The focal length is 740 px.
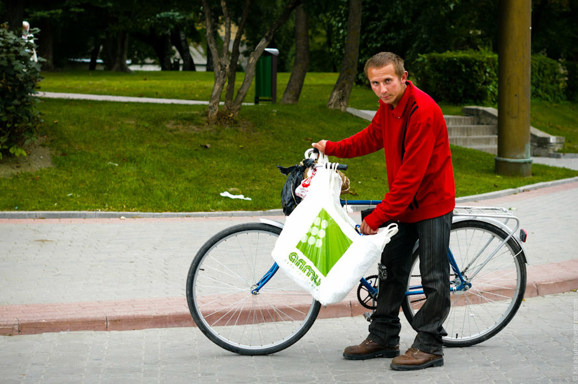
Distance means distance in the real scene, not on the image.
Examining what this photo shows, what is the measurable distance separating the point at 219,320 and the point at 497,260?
6.39ft

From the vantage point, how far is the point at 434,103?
14.4 feet

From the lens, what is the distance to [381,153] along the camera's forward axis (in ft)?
47.7

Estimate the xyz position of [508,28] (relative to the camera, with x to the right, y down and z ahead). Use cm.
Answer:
(397, -295, 1336)

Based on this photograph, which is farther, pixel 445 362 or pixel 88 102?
pixel 88 102

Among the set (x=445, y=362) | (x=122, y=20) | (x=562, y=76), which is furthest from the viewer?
(x=122, y=20)

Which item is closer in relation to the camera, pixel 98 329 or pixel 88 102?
pixel 98 329

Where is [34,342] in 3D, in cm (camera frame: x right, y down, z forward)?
(-175, 104, 508)

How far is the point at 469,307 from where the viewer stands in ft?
16.6

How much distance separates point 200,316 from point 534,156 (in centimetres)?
1473

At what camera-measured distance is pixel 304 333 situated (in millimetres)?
4870

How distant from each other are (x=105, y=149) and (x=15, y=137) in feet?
4.87

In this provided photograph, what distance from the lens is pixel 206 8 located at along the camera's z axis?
46.2 ft

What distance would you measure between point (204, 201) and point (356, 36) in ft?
27.9

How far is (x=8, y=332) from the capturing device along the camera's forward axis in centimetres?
525

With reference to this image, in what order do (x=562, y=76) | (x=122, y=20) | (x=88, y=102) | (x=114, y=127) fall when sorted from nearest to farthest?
(x=114, y=127) < (x=88, y=102) < (x=562, y=76) < (x=122, y=20)

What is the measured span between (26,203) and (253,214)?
304 centimetres

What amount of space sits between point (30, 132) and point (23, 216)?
2391 millimetres

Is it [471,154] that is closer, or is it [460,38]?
[471,154]

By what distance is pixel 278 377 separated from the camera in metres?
4.47

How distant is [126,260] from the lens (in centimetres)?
727

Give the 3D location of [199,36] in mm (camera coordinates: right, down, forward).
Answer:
(-6291, -10854, 51597)

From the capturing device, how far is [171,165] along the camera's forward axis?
1196 cm
